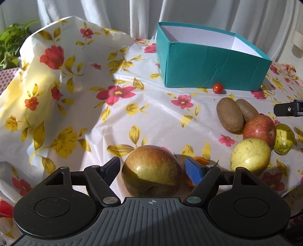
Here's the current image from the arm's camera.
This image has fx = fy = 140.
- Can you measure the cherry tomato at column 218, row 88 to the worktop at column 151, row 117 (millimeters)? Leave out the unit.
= 169
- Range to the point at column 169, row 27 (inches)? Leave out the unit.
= 14.2
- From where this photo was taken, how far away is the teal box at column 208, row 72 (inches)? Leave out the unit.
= 10.9
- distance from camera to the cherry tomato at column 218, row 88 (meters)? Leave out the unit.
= 0.289
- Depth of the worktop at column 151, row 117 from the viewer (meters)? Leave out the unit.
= 0.255
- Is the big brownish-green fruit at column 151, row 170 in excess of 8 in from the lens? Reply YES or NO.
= NO
